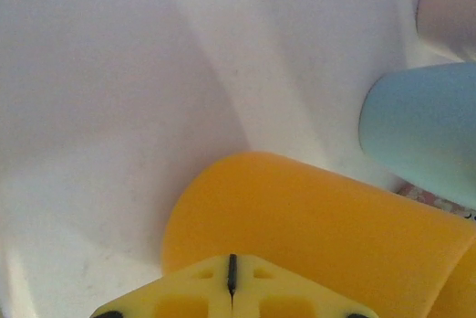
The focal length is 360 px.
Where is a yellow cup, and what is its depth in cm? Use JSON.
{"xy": [409, 259], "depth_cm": 8.6}
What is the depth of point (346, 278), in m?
0.090
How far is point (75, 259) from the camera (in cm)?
13.0
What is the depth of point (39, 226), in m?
0.119
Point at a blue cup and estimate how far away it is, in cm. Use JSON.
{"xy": [440, 124], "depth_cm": 18.1}
